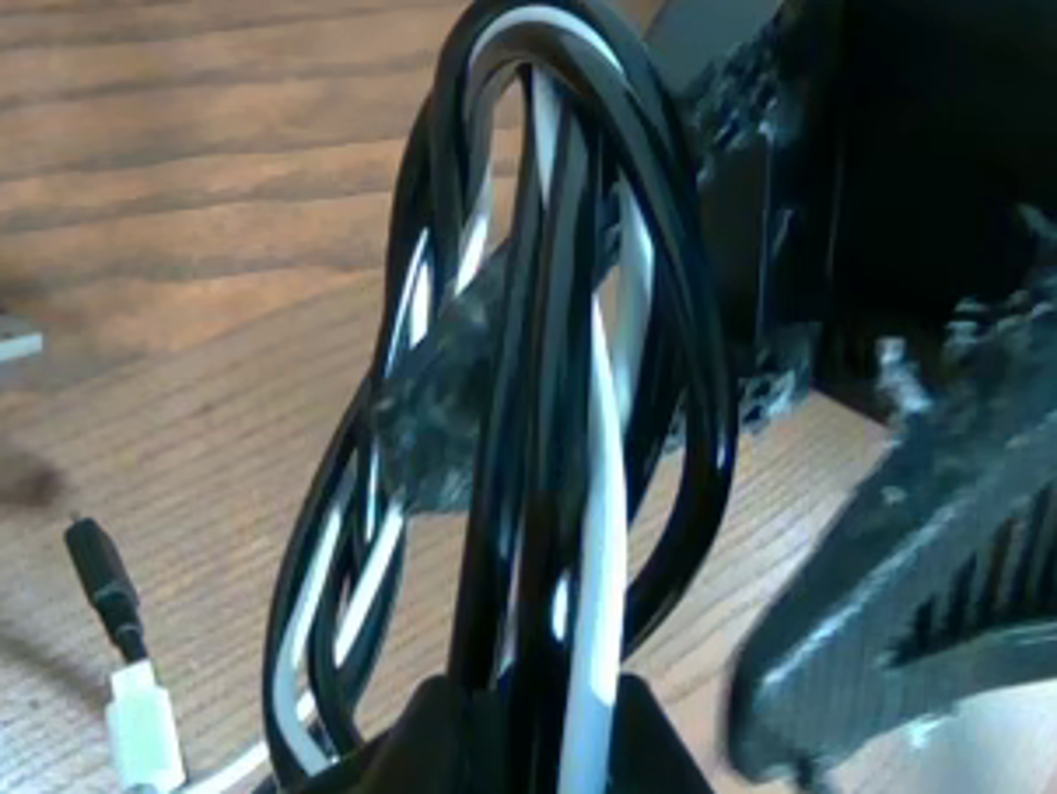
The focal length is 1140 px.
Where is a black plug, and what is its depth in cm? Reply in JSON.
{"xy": [96, 561], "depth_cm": 25.1}
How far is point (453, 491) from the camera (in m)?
0.124
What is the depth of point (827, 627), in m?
0.087
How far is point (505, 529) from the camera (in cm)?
9.6
